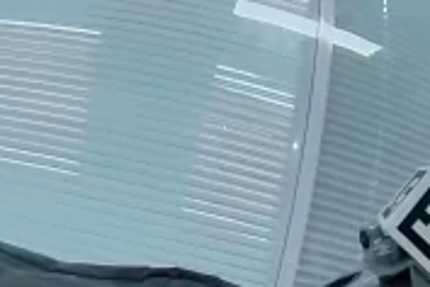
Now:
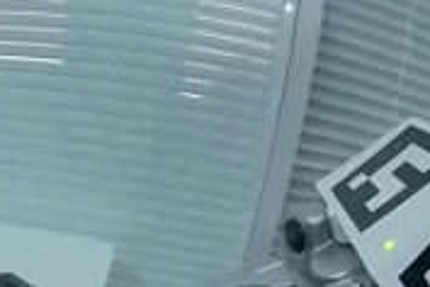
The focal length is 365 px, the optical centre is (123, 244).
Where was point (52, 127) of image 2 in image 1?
[131, 211]
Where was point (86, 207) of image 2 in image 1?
hidden
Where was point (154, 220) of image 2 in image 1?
out of view
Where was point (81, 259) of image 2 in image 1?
out of view
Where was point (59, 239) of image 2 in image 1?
out of view
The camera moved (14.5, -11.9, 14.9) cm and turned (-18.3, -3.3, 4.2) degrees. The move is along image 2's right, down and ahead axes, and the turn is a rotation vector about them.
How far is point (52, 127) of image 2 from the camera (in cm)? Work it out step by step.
Match in image 1: (131, 211)
Lens distortion: small
Without the rotation = (131, 211) rotated by (18.3, 3.3, -4.2) degrees = (147, 84)
Parallax in x = 147 − 52 = 95 px
Pixels from centre = 147 − 123 = 24 px
Depth = (focal length × move right − pixels from centre × move ahead) ÷ parallax = (365 × 14.5 − 24 × 14.9) ÷ 95 = (5292.5 − 357.6) ÷ 95 = 4934.9 ÷ 95 = 51.9 cm
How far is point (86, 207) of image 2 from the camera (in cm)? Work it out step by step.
Match in image 1: hidden, so can't triangulate
Depth by eye ≈ 54.6 cm
